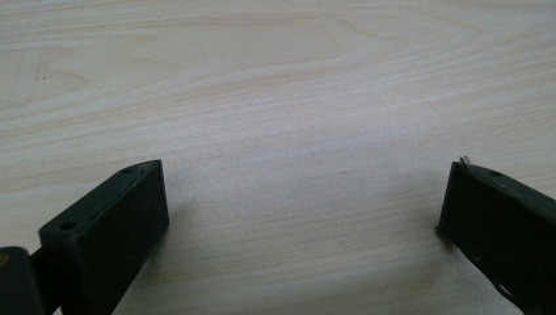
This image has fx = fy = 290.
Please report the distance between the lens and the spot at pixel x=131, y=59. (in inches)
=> around 5.2 in
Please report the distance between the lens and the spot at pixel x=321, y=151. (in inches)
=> around 4.4 in
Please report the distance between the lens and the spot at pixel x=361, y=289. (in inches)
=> around 3.5 in
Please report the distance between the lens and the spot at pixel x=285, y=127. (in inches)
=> around 4.5 in
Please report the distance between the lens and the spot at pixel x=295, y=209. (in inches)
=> around 4.0 in
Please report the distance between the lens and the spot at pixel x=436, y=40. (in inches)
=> around 5.4 in
